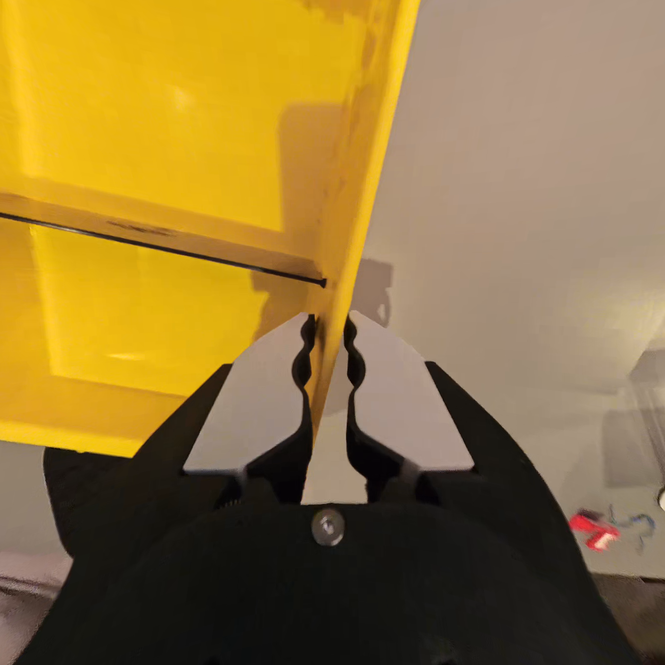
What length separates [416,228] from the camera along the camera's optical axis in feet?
0.629

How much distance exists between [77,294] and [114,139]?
105 millimetres

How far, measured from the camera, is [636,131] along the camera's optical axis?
175mm

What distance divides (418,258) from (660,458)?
1.255 ft

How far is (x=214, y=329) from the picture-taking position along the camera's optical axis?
20.8cm

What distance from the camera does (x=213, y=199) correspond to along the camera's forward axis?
178mm

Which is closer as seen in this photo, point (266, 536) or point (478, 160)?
point (266, 536)

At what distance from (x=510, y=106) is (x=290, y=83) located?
5.19 inches

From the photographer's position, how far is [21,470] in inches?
9.98

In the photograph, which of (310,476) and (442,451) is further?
(310,476)

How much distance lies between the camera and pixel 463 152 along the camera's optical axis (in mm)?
177

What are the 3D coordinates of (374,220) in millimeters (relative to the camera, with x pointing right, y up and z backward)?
(29, 76, -189)

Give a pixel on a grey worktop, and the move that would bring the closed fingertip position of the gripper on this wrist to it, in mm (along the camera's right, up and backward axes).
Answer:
(521,180), offset (126, 93, -38)

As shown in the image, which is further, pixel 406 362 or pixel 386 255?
pixel 386 255

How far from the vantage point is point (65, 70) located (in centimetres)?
15.5

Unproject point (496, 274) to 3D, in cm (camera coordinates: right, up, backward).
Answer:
(12.0, 4.2, -20.4)

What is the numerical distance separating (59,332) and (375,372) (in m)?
0.241

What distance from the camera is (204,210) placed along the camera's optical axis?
0.590 feet
